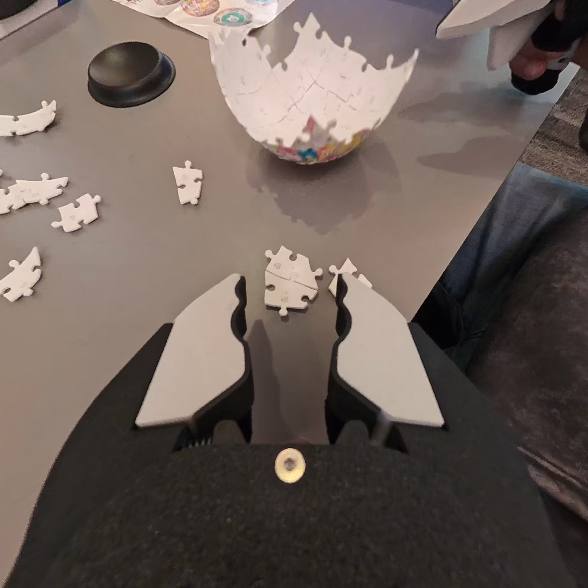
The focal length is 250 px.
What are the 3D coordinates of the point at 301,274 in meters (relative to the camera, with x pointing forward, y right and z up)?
(0.179, 0.005, 0.014)

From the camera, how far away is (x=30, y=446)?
0.150 m

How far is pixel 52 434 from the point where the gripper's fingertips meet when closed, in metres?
0.176

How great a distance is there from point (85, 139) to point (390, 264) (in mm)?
301

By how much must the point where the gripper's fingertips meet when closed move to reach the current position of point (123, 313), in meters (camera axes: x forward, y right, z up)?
(0.033, -0.121, -0.024)

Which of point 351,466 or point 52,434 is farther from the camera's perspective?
point 52,434

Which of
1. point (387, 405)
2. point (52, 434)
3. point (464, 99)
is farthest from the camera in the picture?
point (464, 99)

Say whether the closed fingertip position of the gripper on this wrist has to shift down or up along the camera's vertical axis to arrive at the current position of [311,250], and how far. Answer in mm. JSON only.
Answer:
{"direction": "up", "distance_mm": 23}

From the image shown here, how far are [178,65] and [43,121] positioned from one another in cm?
14.4

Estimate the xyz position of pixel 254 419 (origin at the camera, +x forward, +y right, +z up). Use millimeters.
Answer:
(151, -24, -77)

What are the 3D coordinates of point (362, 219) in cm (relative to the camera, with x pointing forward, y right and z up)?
(19.6, 5.5, 5.9)

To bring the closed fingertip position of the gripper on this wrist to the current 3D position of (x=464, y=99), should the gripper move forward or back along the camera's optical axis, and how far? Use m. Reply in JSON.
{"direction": "forward", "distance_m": 0.092}

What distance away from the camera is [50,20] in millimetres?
302

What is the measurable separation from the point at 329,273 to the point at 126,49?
321 mm

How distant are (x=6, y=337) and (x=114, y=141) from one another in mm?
186

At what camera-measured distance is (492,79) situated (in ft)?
0.796

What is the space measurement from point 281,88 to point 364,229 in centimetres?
12.5

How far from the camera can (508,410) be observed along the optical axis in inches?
7.11

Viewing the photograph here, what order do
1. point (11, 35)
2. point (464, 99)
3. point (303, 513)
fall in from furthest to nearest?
point (11, 35), point (464, 99), point (303, 513)

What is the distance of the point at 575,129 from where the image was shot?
111.3 cm

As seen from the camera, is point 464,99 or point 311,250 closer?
point 311,250

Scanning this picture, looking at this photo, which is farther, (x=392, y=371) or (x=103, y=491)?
(x=392, y=371)

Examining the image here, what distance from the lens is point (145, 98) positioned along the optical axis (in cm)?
24.6

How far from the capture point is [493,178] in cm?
20.4

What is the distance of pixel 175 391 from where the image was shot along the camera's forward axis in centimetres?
6.7

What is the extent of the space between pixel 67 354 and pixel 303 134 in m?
0.214

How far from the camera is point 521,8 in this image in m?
0.142
